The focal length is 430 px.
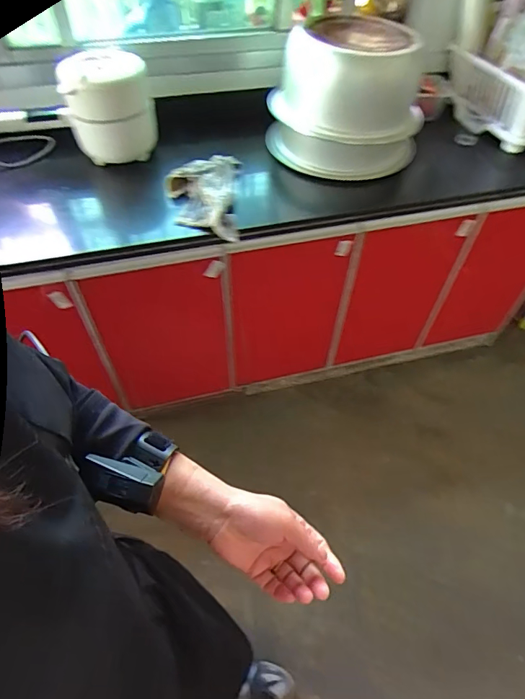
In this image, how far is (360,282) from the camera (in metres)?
1.270

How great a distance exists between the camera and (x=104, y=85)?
1001 mm

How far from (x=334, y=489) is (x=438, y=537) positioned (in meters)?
0.334

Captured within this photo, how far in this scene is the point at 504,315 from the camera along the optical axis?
150.3cm

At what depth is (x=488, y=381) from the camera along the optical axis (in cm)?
167.9

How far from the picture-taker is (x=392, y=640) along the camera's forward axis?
1.130 metres

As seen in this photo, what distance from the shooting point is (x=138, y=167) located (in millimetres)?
1142

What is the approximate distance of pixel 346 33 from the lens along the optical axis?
3.247ft

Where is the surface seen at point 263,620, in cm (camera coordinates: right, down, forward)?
(0.3, 72.6, 115.8)

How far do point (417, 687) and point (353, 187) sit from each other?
1.252 m

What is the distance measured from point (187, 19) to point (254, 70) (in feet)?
1.095

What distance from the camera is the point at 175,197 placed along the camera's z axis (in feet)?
3.482

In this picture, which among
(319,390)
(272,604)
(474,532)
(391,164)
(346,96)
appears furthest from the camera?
(319,390)

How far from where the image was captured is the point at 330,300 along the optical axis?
50.96 inches

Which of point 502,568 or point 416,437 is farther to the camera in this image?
point 416,437

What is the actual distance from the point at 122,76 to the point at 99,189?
273 millimetres

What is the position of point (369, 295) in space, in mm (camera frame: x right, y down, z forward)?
(328, -167, 1324)

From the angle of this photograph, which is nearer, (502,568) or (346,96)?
(346,96)

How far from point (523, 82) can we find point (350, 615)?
144.1 centimetres

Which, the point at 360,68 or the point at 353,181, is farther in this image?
the point at 353,181

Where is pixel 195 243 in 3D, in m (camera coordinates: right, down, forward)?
(-0.151, -0.238, 0.969)

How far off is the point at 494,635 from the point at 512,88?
141.1 centimetres

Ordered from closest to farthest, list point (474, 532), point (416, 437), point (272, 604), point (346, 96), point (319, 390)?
point (346, 96)
point (272, 604)
point (474, 532)
point (416, 437)
point (319, 390)
